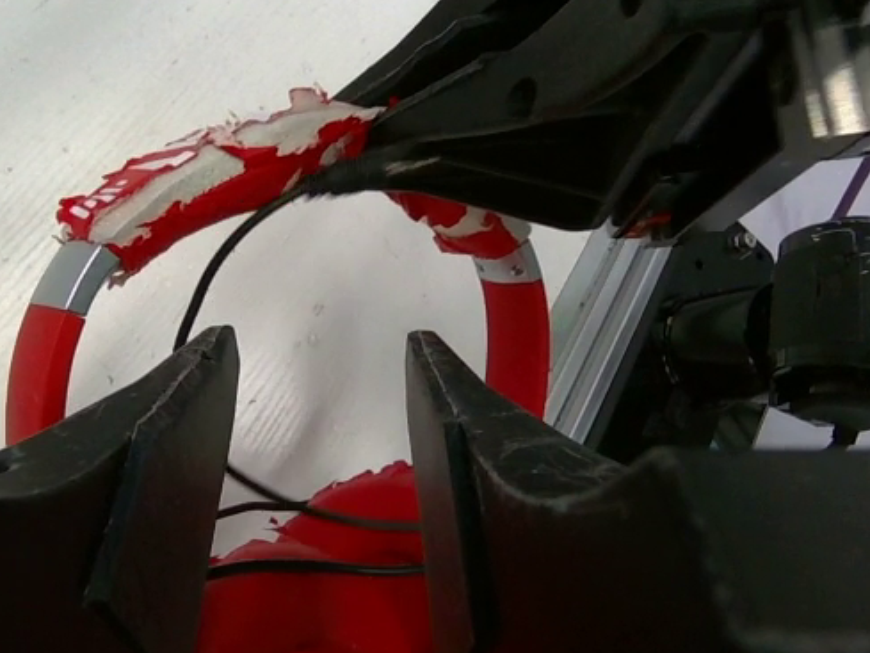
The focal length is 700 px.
If the end effector travels 1 centimetre straight along where it's pointed, does it stop short of the peeling red-and-white headband at [221, 171]? Return a boolean.
True
so is the peeling red-and-white headband at [221, 171] left of the tool tip or what
Return a boolean.
True
